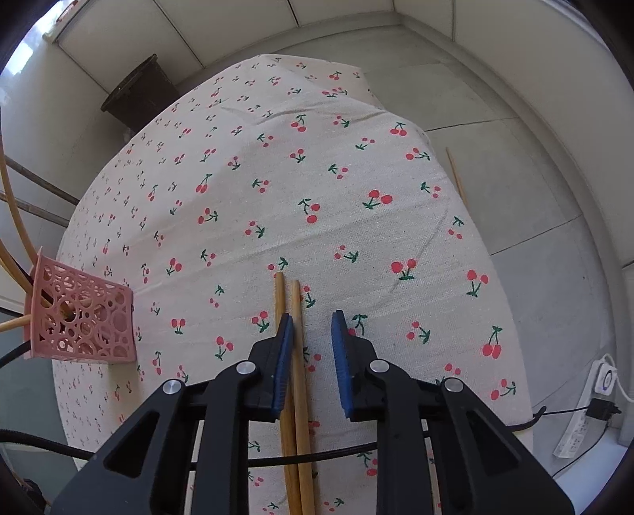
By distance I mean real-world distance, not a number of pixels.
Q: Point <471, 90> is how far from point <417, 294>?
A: around 700 mm
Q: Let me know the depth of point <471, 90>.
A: around 438 mm
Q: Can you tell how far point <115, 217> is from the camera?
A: around 207 mm
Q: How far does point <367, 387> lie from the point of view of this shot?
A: around 73 mm
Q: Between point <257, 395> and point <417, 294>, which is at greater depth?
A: point <417, 294>
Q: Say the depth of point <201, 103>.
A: around 222 mm
